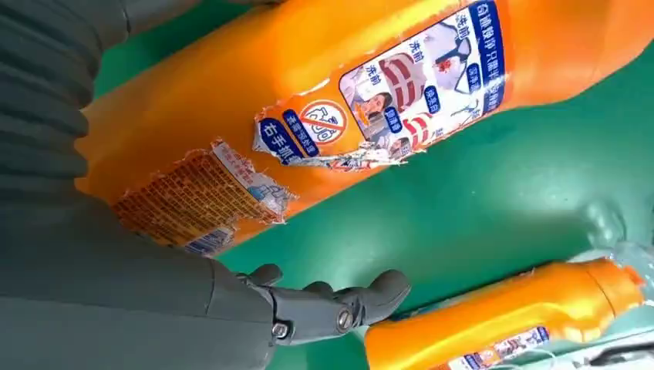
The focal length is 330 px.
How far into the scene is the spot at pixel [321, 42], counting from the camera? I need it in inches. 4.0 inches
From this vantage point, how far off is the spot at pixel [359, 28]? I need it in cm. 10.1 centimeters
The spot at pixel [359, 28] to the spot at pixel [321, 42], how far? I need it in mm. 12 millimeters
